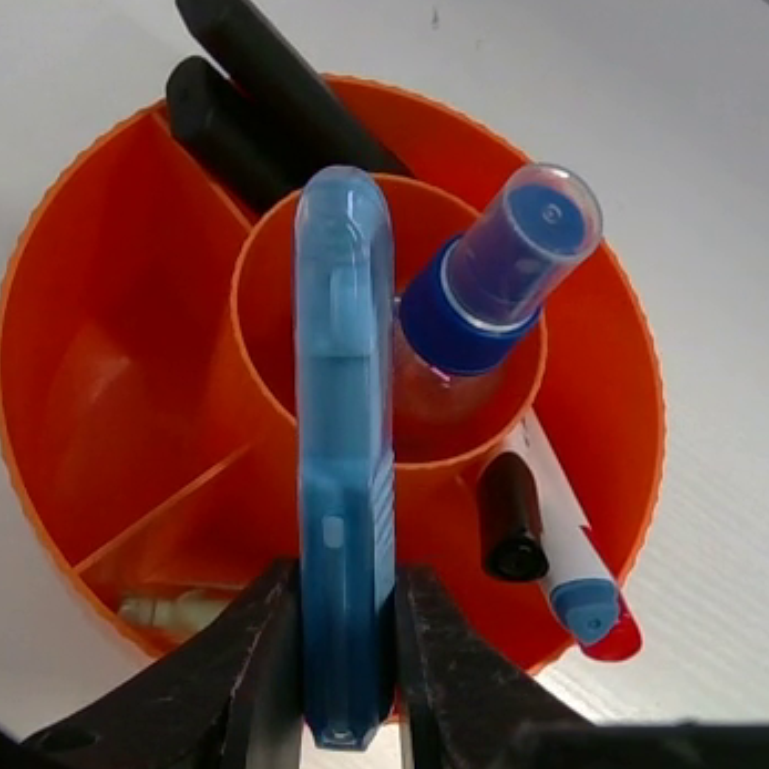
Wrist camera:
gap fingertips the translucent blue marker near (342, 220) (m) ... 0.062
